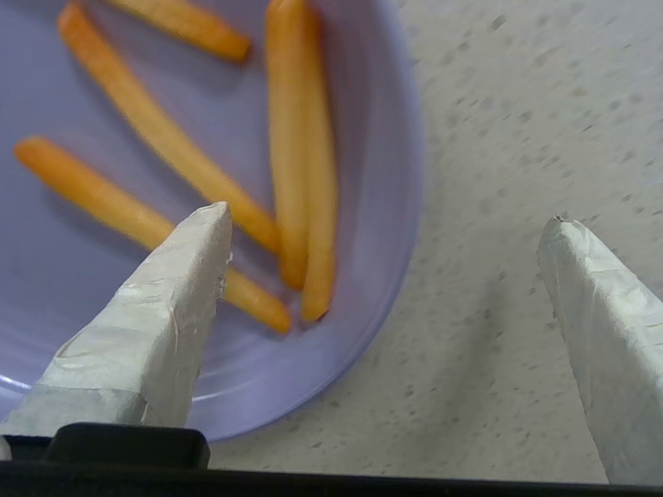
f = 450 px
the spot at (407,403) distance from lens: 187 millimetres.
camera-nearest of the spot at (454,133) and the spot at (327,303): The spot at (454,133).
lens-to-spot at (531,176) distance: 136 millimetres.
measured distance the spot at (451,60) to the spot at (659,37): 55 millimetres.
